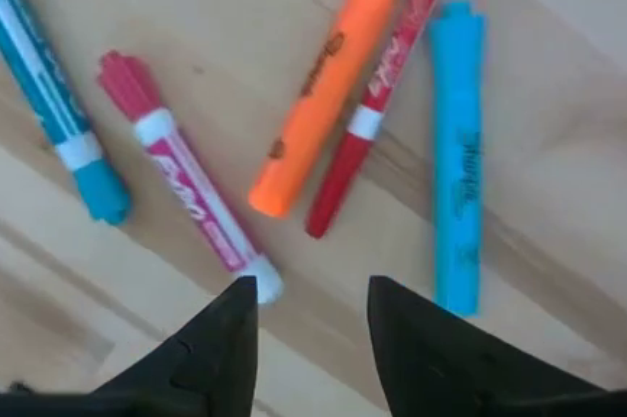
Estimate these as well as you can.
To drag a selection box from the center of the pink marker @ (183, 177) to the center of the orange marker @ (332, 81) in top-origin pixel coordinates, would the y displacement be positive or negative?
negative
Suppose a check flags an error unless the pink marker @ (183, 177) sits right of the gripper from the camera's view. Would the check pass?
no
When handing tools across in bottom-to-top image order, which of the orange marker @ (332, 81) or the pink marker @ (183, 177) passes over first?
the pink marker
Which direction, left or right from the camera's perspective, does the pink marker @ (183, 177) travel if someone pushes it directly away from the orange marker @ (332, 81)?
left
